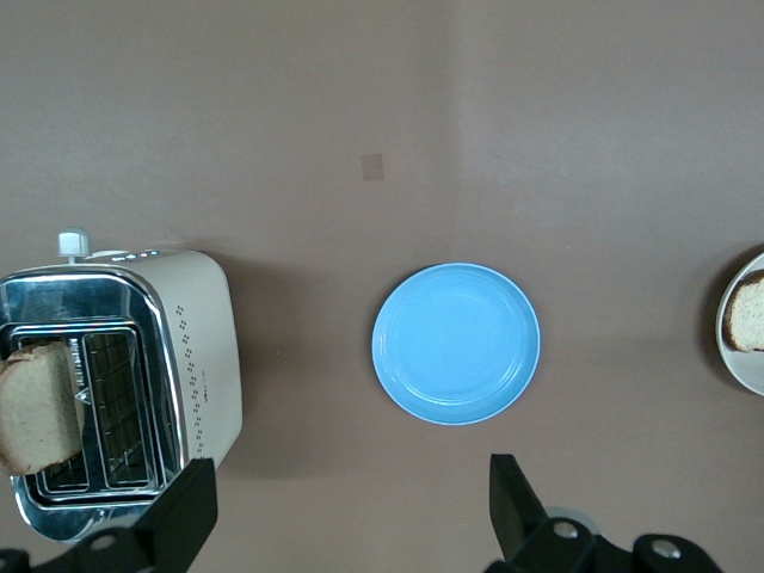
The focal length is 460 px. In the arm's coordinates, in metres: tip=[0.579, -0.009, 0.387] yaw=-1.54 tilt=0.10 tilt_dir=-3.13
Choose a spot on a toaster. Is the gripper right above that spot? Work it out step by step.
Toaster: at (141, 319)
Where the gripper would land: (377, 282)
Offset right in the image ≈ -0.188 m
Offset up in the image ≈ 0.005 m (measured parallel to the ground, though from here the point appears below the landing spot)
Image right, in the arm's axes = (cos(yaw), sin(yaw)) = (cos(-1.54), sin(-1.54)) = (0.031, -1.000)
Image up, in the arm's axes = (-sin(yaw), cos(yaw)) = (1.000, 0.031)
Move = offset right × image right + offset up × image up = -0.188 × (0.031, -1.000) + 0.005 × (1.000, 0.031) = (-0.001, 0.188) m
Goal = tip + move = (0.579, -0.009) + (-0.001, 0.188) = (0.578, 0.179) m
Length of the move = √((-0.001)² + 0.188²) = 0.188 m
Lined up (within 0.02 m)? 0.188 ≥ 0.02, so no
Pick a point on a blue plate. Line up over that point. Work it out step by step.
Blue plate: at (457, 337)
Where the gripper would land: (377, 282)
Offset right in the image ≈ 0.095 m
Offset up in the image ≈ -0.068 m
Image right, in the arm's axes = (cos(yaw), sin(yaw)) = (cos(-1.54), sin(-1.54)) = (0.031, -1.000)
Image up, in the arm's axes = (-sin(yaw), cos(yaw)) = (1.000, 0.031)
Move = offset right × image right + offset up × image up = 0.095 × (0.031, -1.000) + (-0.068) × (1.000, 0.031) = (-0.065, -0.097) m
Goal = tip + move = (0.579, -0.009) + (-0.065, -0.097) = (0.514, -0.106) m
Length of the move = √((-0.065)² + (-0.097)²) = 0.117 m
Lined up before moving (within 0.02 m)? 0.117 ≥ 0.02, so no
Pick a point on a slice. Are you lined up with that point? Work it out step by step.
Slice: at (41, 412)
Where the gripper would land: (377, 282)
Offset right in the image ≈ -0.272 m
Offset up in the image ≈ -0.069 m
Image right, in the arm's axes = (cos(yaw), sin(yaw)) = (cos(-1.54), sin(-1.54)) = (0.031, -1.000)
Image up, in the arm's axes = (-sin(yaw), cos(yaw)) = (1.000, 0.031)
Move = offset right × image right + offset up × image up = -0.272 × (0.031, -1.000) + (-0.069) × (1.000, 0.031) = (-0.077, 0.270) m
Goal = tip + move = (0.579, -0.009) + (-0.077, 0.270) = (0.502, 0.261) m
Length of the move = √((-0.077)² + 0.270²) = 0.281 m
Lined up (within 0.02 m)? 0.281 ≥ 0.02, so no
